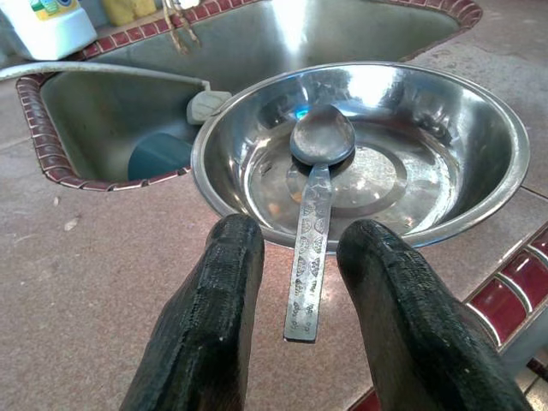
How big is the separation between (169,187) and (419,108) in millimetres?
152

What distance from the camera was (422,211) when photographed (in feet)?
0.527

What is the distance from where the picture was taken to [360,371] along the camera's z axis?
115 mm

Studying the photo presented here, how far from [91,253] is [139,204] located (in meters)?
0.037

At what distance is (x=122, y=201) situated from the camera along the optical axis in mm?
196

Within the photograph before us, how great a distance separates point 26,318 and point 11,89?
31.5 centimetres

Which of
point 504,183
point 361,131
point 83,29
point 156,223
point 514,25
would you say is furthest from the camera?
point 83,29

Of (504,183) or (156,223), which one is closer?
(504,183)

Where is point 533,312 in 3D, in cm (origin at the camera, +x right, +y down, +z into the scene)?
(9.9, 4.2, 13.0)

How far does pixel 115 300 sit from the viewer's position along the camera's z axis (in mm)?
149

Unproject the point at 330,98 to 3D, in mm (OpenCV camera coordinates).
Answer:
(35, -66, 216)

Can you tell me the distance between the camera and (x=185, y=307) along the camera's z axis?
2.45 inches

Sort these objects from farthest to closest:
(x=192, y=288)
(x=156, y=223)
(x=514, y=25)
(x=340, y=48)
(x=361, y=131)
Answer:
(x=340, y=48) > (x=514, y=25) > (x=361, y=131) > (x=156, y=223) > (x=192, y=288)

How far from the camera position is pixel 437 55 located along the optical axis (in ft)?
0.899

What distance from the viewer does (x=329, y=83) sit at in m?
0.214

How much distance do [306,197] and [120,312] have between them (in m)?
0.093

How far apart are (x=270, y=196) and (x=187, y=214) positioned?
4.4 centimetres

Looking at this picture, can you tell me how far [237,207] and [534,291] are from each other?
4.88 inches

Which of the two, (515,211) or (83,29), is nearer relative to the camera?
(515,211)

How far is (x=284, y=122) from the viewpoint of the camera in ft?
0.693

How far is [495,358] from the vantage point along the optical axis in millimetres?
56

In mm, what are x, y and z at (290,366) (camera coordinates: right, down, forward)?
(6, 57, 119)

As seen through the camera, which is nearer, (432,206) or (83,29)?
(432,206)
